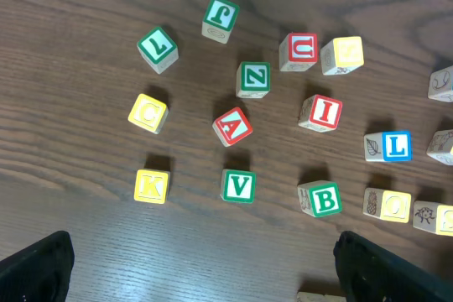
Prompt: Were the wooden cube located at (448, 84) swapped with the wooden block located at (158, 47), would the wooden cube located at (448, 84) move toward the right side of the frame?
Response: no

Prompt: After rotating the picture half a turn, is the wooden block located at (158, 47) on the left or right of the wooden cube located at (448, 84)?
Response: right

